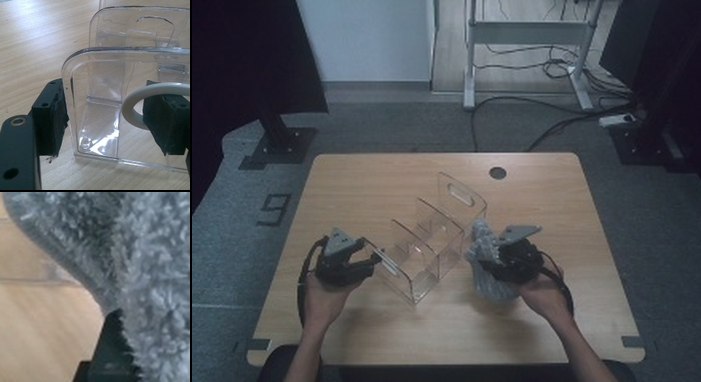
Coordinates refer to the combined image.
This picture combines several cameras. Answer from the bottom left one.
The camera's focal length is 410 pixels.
| the surface at (x=153, y=277) camera depth (centimetres) | 7.1 |
| farther target (the surface at (x=138, y=279), the surface at (x=55, y=279)) | surface at (x=55, y=279) |
| farther from lens, the surface at (x=21, y=343) or the surface at (x=94, y=268) | surface at (x=21, y=343) |
| the surface at (x=87, y=208) z distance from camera (centimetres) | 8.4 |
| the surface at (x=166, y=379) depth value (centimetres) | 7.0 |
| distance from the surface at (x=55, y=279) to the surface at (x=94, y=268) (centimetres) | 14.6 |
